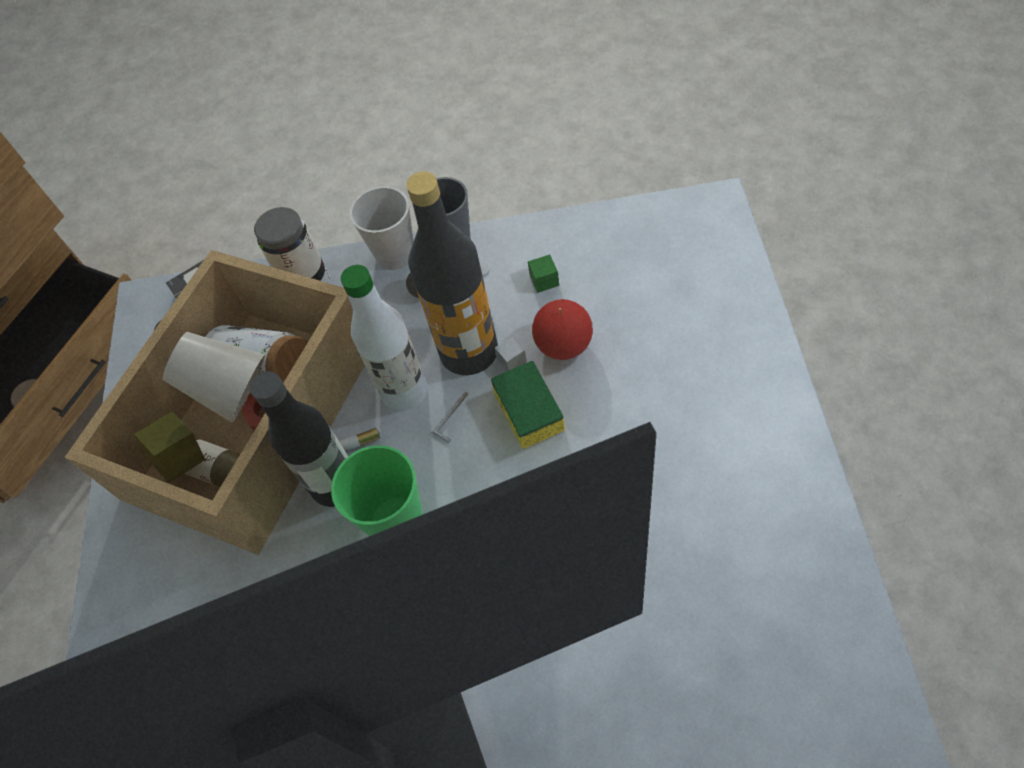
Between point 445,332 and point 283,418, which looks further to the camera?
point 445,332

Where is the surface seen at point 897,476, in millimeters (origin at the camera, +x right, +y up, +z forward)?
(861, -207, 1924)

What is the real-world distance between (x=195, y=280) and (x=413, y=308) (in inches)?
10.67

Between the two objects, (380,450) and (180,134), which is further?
(180,134)

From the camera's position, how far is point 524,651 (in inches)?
29.53

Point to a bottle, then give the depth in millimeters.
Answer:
(449, 283), 913 millimeters

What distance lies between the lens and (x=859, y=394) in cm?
203.5

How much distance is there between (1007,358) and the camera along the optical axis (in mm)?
2041

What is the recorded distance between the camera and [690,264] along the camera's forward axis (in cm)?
112.2

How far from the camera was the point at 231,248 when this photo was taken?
2486 millimetres

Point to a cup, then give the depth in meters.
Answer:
(380, 216), 1.159 meters

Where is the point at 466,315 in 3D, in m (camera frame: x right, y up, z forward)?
(-0.051, 0.077, 0.968)

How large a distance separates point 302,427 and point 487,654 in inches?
12.01

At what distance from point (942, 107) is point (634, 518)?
7.788 ft

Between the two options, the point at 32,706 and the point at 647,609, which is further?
the point at 647,609

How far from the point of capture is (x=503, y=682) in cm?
88.2

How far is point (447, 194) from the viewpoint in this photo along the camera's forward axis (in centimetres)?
113.7

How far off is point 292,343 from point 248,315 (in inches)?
7.05

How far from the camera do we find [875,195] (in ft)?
7.641
